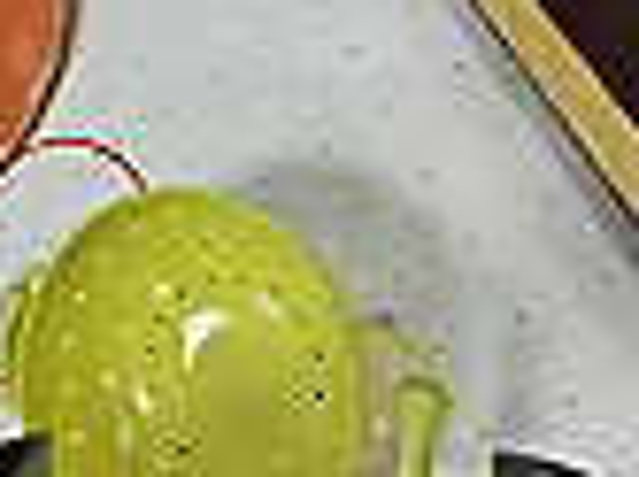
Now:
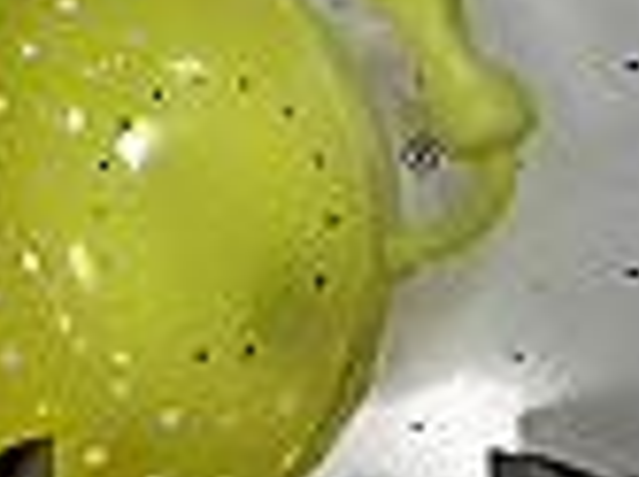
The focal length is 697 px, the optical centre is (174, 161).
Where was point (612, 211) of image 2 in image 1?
[486, 399]
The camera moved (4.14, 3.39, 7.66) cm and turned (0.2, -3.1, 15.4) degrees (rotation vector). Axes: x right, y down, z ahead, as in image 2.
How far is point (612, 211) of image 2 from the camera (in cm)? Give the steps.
Same point in image 1: (486, 399)
Lens distortion: small
Without the rotation = (486, 399) rotated by (-0.2, 3.1, -15.4) degrees = (587, 309)
Disparity in y = 309 − 211 = 98 px
Pixels from centre = 309 − 161 = 148 px
Depth = (focal length × move down − pixels from centre × move ahead) ÷ disparity = (697 × 3.39 − 148 × 7.66) ÷ 98 = (2362.83 − 1133.68) ÷ 98 = 1229.15 ÷ 98 = 12.5 cm
